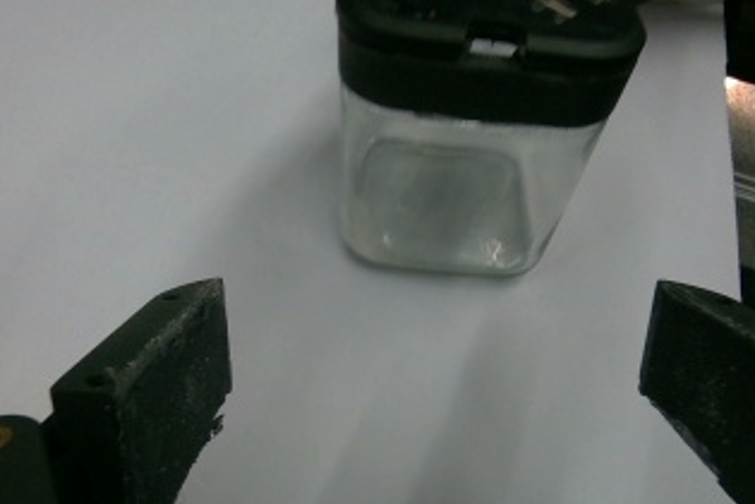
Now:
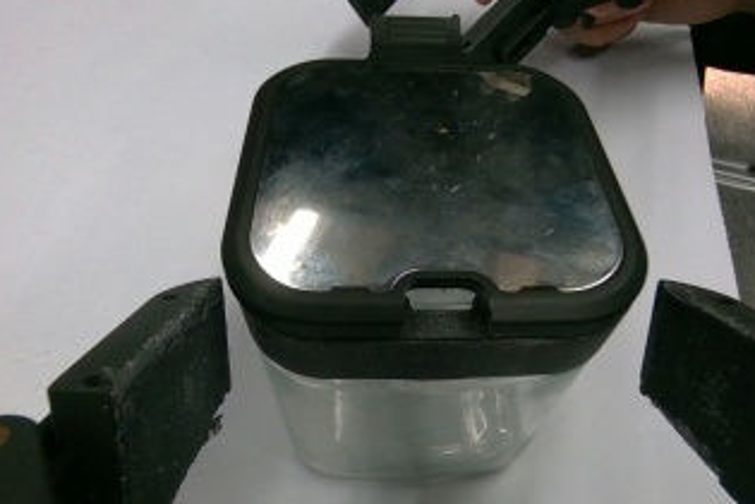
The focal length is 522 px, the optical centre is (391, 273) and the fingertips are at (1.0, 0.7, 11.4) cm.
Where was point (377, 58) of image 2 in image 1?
out of view
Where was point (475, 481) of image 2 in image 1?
[494, 286]
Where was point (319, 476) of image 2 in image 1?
[355, 259]
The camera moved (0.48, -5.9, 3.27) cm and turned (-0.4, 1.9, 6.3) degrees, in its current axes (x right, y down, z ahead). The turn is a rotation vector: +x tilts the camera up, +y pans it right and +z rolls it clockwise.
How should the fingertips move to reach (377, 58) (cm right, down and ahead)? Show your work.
Match in image 1: out of view, so can't triangulate
Estimated depth: about 12.5 cm
Right of the camera = (x - centre x) * depth / focal length = (377 - 391) * 12.5 / 522 = -0.3 cm
Down from the camera = (y - centre y) * depth / focal length = (58 - 273) * 12.5 / 522 = -5.1 cm
Offset = (right, down, depth) - fingertips = (-0.3, -5.1, 12.5) - (1.0, 0.7, 11.4) = (-1.3, -5.8, 1.1) cm
Between the fingers? no
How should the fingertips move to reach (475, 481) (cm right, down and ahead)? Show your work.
Match in image 1: (494, 286)
Lens distortion: small
With the camera's turn undone = (494, 286) rotated by (0.4, -1.9, -6.3) degrees = (477, 272)
Shift in y = 272 - 481 = -209 px
Pixels from centre = 272 - 273 = -1 px
Depth = (focal length * move down - pixels from centre * move ahead) / shift = (522 * (-5.9) - (-1) * 3.27) / (-209) = (-3079.8 - (-3.27)) / (-209) = -3076.53 / (-209) = 14.7 cm
Right of the camera = (x - centre x) * depth / focal length = (475 - 391) * 14.7 / 522 = 2.4 cm
Down from the camera = (y - centre y) * depth / focal length = (481 - 273) * 14.7 / 522 = 5.9 cm
Offset = (right, down, depth) - fingertips = (2.4, 5.9, 14.7) - (1.0, 0.7, 11.4) = (1.4, 5.2, 3.3) cm
Between the fingers? no
